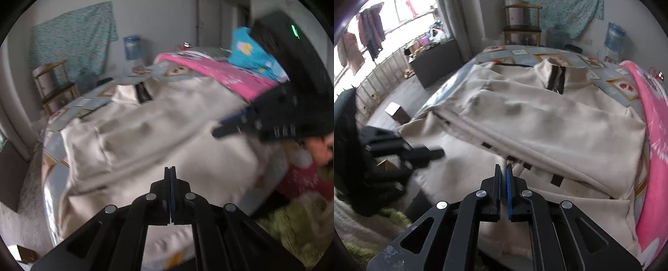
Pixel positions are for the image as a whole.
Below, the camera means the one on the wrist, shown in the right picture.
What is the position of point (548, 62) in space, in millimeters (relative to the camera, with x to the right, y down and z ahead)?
(111, -185, 268)

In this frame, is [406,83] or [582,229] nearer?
[582,229]

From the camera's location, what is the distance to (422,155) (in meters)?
0.131

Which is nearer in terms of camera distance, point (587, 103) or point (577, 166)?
point (577, 166)

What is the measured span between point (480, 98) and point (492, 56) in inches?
11.60

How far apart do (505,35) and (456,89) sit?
119.3 centimetres

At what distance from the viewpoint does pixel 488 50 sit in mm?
464

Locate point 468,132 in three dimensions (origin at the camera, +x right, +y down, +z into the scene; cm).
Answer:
(-6.0, -0.7, 21.1)

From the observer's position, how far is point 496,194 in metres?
0.083

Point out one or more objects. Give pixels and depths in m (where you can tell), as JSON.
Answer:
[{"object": "table cover", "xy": [605, 68]}, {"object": "wooden chair", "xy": [522, 27], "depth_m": 0.977}, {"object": "pink blanket", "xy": [653, 125]}]

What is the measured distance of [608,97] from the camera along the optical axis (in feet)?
0.752

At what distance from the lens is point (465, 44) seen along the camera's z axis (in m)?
1.285

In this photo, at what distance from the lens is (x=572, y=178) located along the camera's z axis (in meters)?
0.152

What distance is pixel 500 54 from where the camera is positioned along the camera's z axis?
426 mm

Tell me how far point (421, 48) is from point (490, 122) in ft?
4.872

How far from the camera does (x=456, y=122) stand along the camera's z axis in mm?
222

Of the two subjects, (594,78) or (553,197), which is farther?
(594,78)

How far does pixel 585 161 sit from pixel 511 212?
14.3 centimetres
